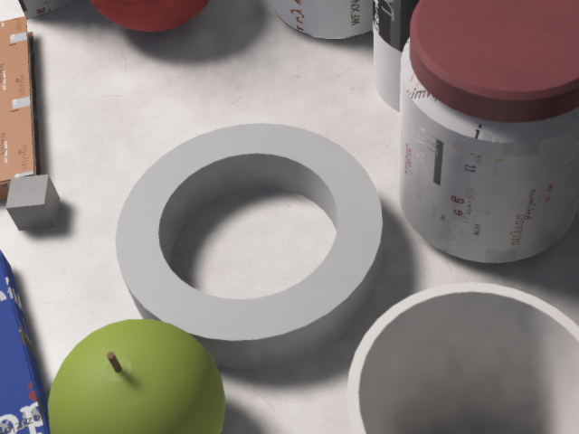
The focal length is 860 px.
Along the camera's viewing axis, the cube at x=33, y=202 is 0.39 meters out.
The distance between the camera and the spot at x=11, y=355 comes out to 0.34 meters.
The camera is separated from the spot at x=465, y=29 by 0.31 meters.
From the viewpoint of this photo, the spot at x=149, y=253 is 0.36 meters away.
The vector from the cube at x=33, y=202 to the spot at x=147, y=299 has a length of 0.08 meters.
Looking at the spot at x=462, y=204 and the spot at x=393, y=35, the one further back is the spot at x=393, y=35.
